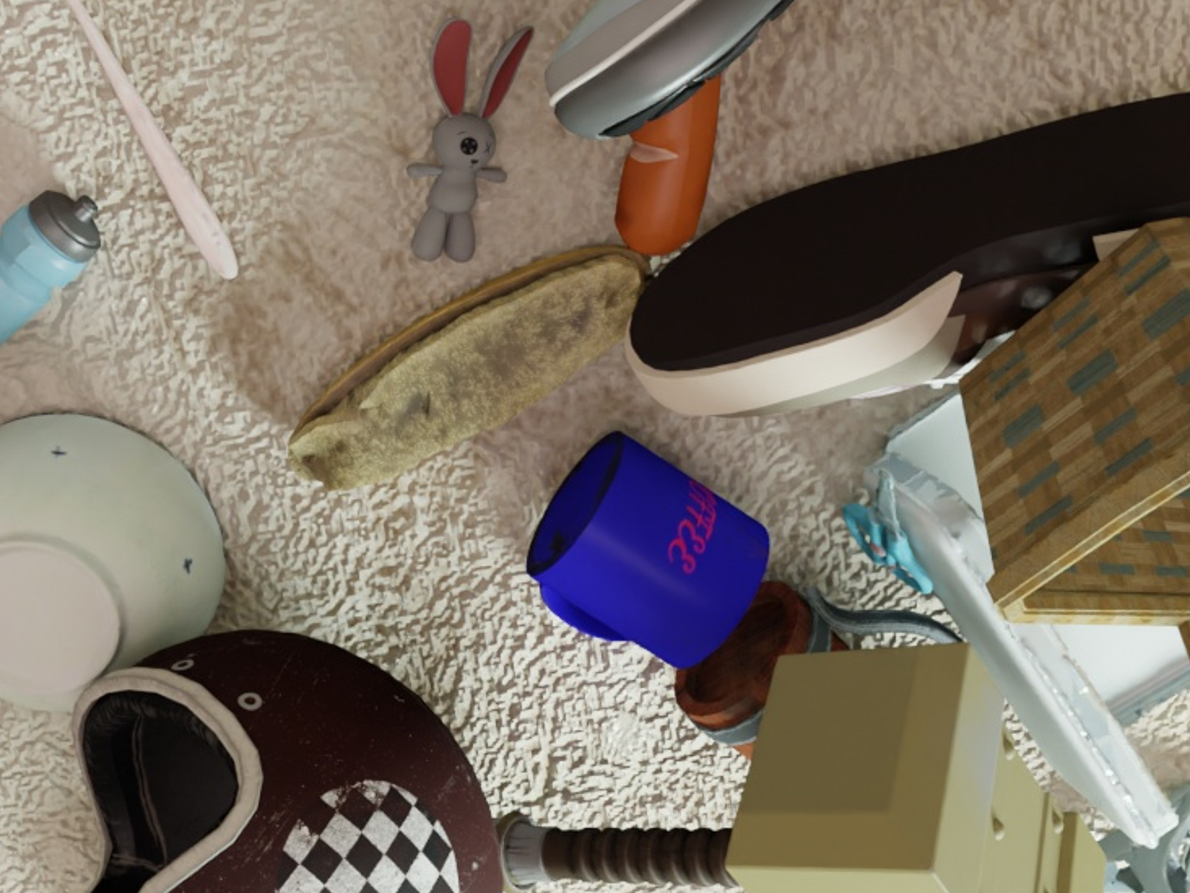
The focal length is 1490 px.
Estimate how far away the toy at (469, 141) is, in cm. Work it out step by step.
Opposite edges: (469, 23), (428, 261)
Actual span across the view ≈ 10.8 cm
Apparent span = √((469 - 428)² + (261 - 23)²) = 242 px
Depth = focal length · actual span / apparent span = 1490 · 10.8 / 242 = 66.5 cm
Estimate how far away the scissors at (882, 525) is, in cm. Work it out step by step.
Opposite edges: (875, 470), (923, 595)
Actual span across the view ≈ 6.0 cm
Apparent span = √((923 - 875)² + (595 - 470)²) = 134 px
Depth = focal length · actual span / apparent span = 1490 · 6.0 / 134 = 66.7 cm
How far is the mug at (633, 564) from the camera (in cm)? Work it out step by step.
Opposite edges: (550, 499), (739, 622)
Actual span across the view ≈ 10.7 cm
Apparent span = √((739 - 550)² + (622 - 499)²) = 225 px
Depth = focal length · actual span / apparent span = 1490 · 10.7 / 225 = 70.9 cm
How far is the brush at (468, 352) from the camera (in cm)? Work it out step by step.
Opposite edges: (297, 472), (648, 262)
Actual span across the view ≈ 19.0 cm
Apparent span = √((648 - 297)² + (472 - 262)²) = 409 px
Depth = focal length · actual span / apparent span = 1490 · 19.0 / 409 = 69.2 cm
